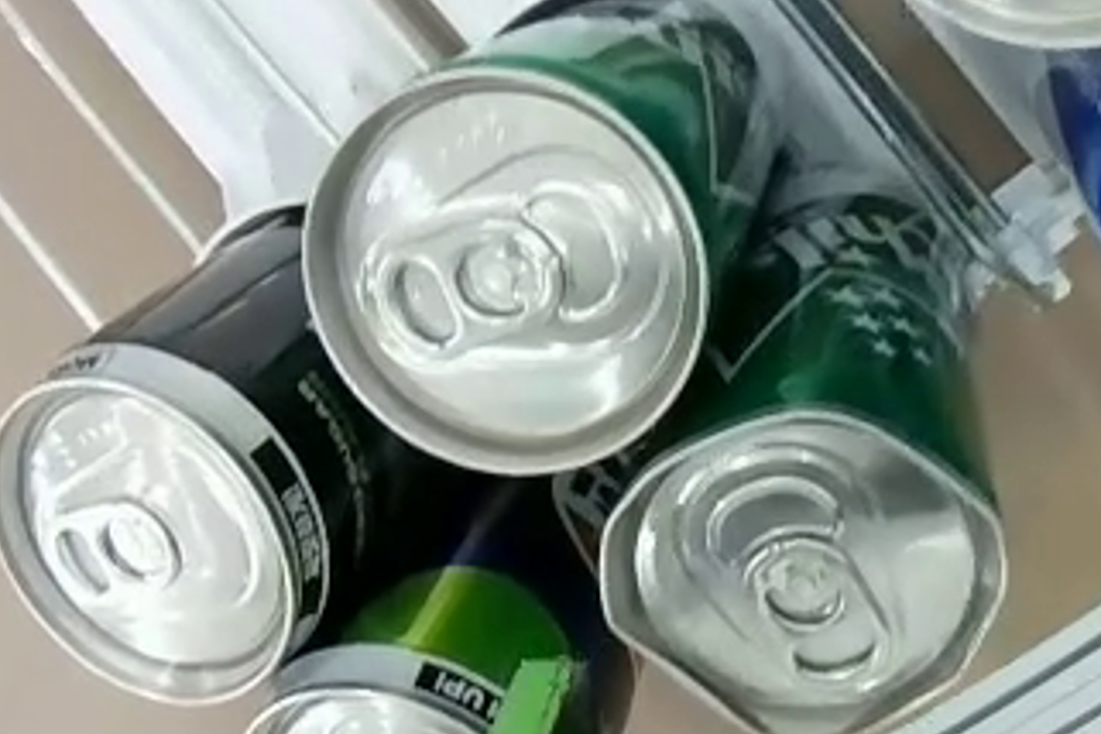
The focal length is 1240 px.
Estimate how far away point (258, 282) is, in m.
0.19
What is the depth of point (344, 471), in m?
0.17
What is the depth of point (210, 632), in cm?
16.6
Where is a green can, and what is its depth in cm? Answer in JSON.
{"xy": [529, 224], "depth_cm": 14.5}
